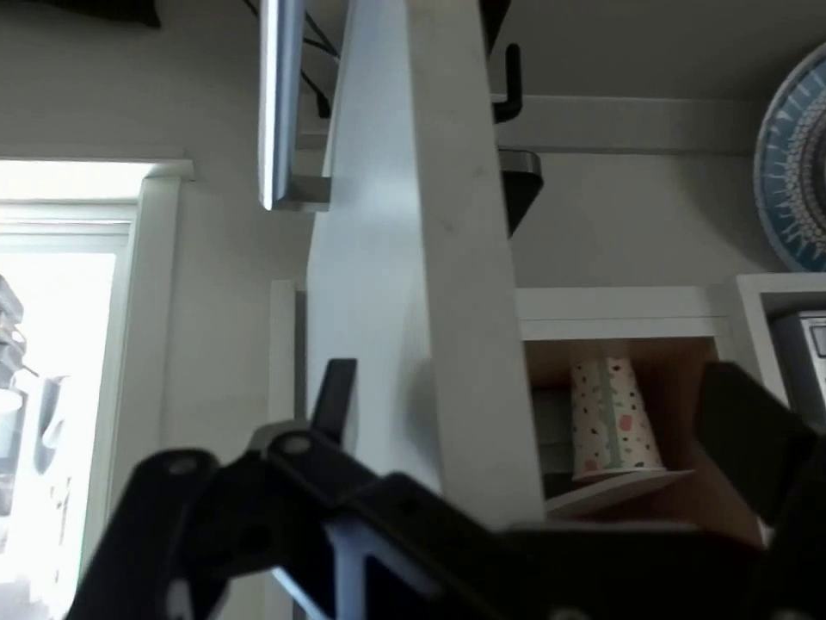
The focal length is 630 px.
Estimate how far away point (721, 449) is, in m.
0.147
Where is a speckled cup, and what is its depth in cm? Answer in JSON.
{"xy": [614, 412], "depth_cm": 59.3}
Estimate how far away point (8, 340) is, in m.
0.939
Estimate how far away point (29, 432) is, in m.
0.903
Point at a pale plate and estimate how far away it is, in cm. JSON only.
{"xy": [618, 492], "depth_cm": 61.7}
